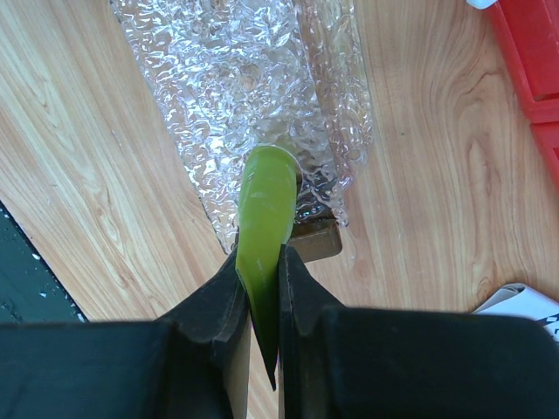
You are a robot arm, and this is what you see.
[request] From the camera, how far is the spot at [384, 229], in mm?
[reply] Roughly 297 mm from the viewpoint.
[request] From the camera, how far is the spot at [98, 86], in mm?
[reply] Roughly 246 mm from the viewpoint.
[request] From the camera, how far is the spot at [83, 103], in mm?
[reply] Roughly 251 mm from the viewpoint.
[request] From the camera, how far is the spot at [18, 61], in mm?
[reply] Roughly 238 mm from the viewpoint.
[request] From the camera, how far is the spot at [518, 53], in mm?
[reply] Roughly 203 mm from the viewpoint.
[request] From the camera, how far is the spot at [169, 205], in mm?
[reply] Roughly 290 mm from the viewpoint.
